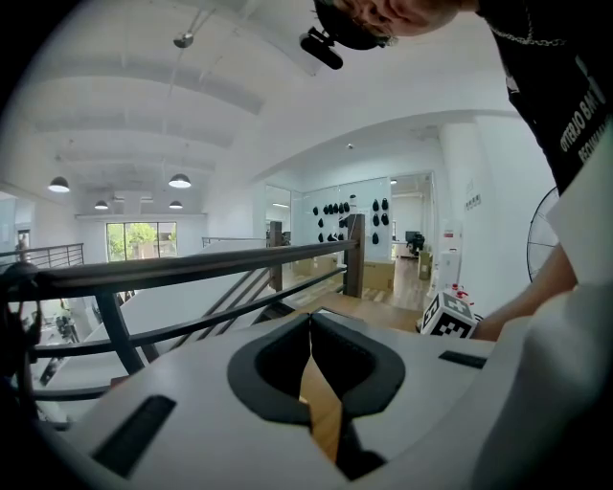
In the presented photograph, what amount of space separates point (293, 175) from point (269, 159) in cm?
187.7

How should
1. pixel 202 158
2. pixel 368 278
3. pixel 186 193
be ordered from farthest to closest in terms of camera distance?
pixel 186 193, pixel 202 158, pixel 368 278

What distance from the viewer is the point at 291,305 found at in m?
2.020

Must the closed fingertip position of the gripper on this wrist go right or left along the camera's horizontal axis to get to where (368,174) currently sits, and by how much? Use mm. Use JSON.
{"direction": "right", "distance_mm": 1376}

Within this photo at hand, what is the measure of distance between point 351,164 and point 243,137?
2629 millimetres

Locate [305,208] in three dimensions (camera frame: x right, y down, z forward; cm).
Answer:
(-8.6, -106.9, 419.9)

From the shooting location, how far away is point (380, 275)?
254.0 cm

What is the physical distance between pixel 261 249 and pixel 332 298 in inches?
17.47

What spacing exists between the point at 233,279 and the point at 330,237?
257.2 cm

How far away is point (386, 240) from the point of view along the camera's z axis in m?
2.862

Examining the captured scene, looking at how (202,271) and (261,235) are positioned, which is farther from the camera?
(261,235)

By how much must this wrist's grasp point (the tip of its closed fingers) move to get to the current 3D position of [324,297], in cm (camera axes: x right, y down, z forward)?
(7.8, 22.9, 62.9)

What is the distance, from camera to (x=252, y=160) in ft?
8.071

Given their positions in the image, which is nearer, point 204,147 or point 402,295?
point 402,295

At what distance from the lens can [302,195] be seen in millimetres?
4241

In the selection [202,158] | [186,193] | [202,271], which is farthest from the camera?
[186,193]

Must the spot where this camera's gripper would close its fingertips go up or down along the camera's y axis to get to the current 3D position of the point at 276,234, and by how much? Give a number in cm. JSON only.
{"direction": "up", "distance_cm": 19.9}

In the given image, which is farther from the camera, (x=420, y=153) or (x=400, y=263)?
(x=400, y=263)

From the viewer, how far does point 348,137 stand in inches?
52.28

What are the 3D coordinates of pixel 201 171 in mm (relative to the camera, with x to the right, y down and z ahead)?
(-3563, -2435, 3915)

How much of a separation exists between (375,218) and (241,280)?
284.7 cm

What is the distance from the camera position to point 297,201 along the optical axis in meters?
4.138

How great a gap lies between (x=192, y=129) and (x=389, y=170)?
4.634m

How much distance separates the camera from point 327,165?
11.896ft

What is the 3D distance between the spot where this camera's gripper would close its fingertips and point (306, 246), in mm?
675

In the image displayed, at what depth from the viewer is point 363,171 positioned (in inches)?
120.47

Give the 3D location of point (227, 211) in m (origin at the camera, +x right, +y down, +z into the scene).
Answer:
(-2.281, -0.916, 3.749)
